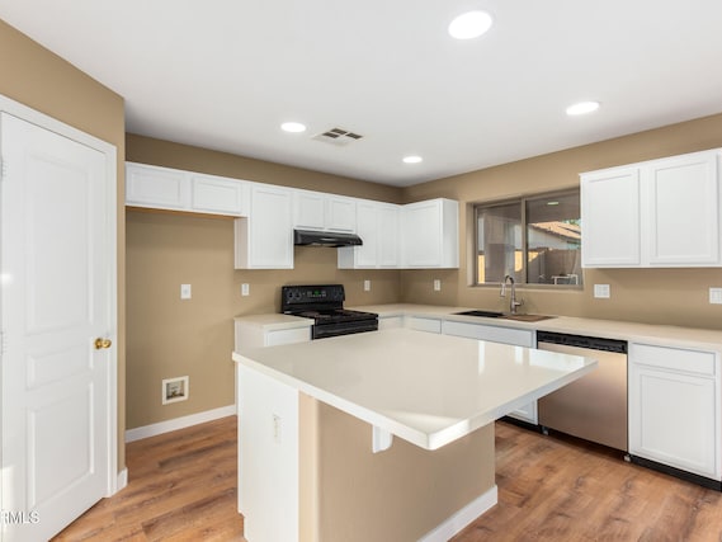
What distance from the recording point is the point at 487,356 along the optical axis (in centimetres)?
187

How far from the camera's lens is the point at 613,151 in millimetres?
3232

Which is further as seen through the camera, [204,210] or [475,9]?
[204,210]

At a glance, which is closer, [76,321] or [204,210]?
[76,321]

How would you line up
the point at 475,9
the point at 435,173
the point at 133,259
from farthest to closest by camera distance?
the point at 435,173 > the point at 133,259 > the point at 475,9

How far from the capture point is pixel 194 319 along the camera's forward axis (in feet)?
11.1

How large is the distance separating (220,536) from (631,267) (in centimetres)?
318

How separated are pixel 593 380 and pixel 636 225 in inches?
45.7

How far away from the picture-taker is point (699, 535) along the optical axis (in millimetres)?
1974

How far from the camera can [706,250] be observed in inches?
102

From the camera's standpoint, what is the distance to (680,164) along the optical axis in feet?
8.75

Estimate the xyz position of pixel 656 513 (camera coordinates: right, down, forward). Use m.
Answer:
(1.60, 1.31, 2.15)

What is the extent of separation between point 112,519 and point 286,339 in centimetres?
161

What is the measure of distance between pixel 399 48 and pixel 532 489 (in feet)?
8.45

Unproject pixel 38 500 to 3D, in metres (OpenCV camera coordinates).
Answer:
(-1.52, 1.08, 1.83)

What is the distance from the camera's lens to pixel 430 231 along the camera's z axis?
172 inches

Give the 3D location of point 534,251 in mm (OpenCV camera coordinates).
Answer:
(1750, -192, 3986)

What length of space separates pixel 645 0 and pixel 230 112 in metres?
2.30

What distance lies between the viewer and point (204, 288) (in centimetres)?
345

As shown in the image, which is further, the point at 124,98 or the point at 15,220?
the point at 124,98

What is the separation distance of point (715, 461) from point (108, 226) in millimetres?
3803

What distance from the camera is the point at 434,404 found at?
118cm

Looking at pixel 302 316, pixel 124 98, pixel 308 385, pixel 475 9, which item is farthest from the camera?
pixel 302 316
